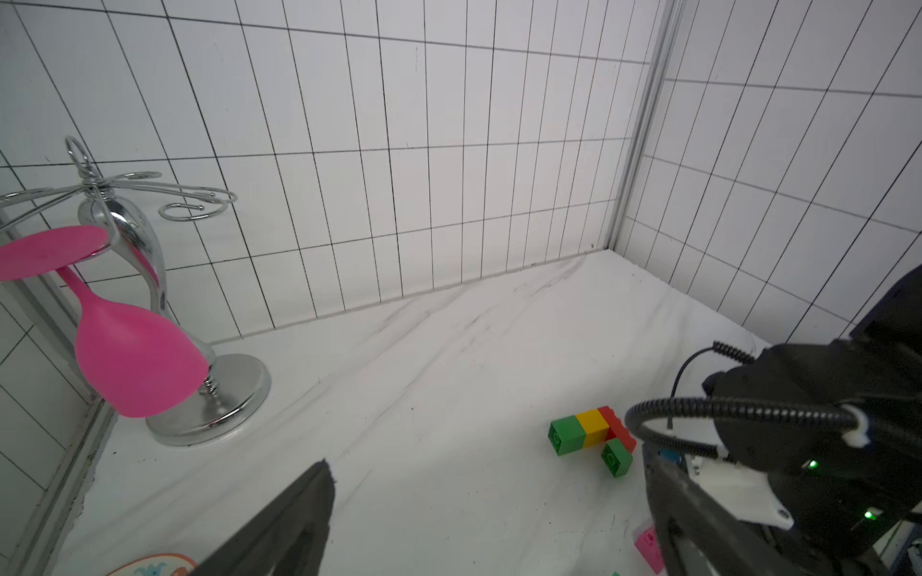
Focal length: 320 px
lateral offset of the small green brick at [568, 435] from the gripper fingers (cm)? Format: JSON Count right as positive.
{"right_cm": 12.2}

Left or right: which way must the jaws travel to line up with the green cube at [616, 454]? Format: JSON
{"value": "right"}

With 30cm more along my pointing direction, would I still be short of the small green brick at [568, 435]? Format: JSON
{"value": false}

